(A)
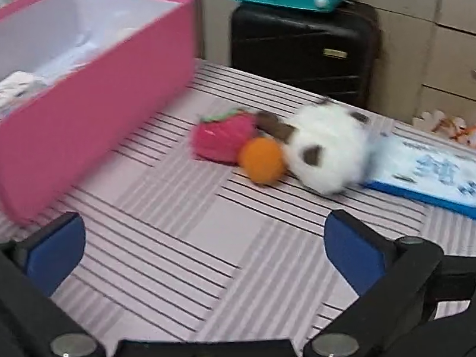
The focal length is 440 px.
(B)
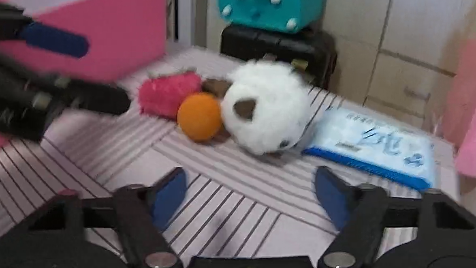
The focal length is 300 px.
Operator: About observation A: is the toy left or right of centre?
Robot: right
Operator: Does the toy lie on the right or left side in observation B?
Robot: left
